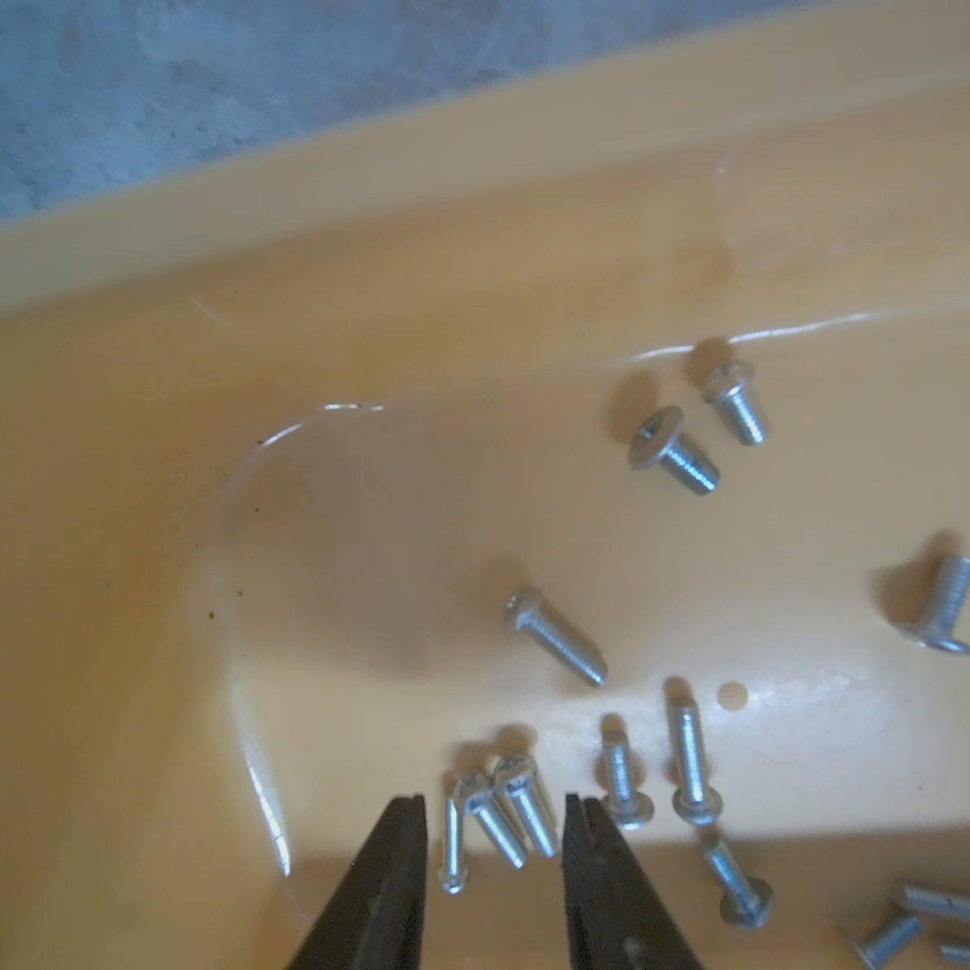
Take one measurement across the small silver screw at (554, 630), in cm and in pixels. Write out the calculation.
Actual size ≈ 2.2 cm
Edges: (510, 600), (606, 665)
Size in pixels = √((606 − 510)² + (665 − 600)²) = 116 px
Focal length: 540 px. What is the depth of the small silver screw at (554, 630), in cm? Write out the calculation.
Distance from the camera = focal length × actual size ÷ size in pixels = 540 × 2.2 ÷ 116 = 10.2 cm
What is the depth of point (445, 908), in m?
0.127
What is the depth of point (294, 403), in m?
0.096
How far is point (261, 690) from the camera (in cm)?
11.7
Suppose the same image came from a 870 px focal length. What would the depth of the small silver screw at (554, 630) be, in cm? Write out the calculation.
Distance from the camera = focal length × actual size ÷ size in pixels = 870 × 2.2 ÷ 116 = 16.5 cm
